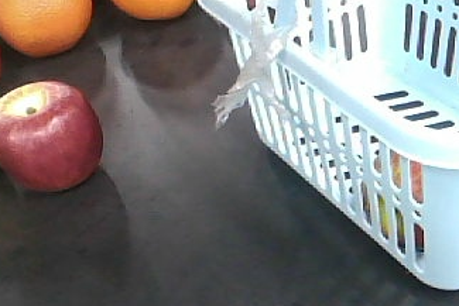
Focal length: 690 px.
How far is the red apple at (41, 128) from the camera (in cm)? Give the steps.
Real size ≈ 8.3 cm
Endpoints: (21, 87), (71, 186)
Apparent size = √((71 - 21)² + (186 - 87)²) = 111 px
Distance from the camera = focal length · real size / apparent size = 690 · 8.3 / 111 = 51.6 cm
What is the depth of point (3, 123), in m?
0.503
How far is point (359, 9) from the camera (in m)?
0.589
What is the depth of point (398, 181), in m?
0.410
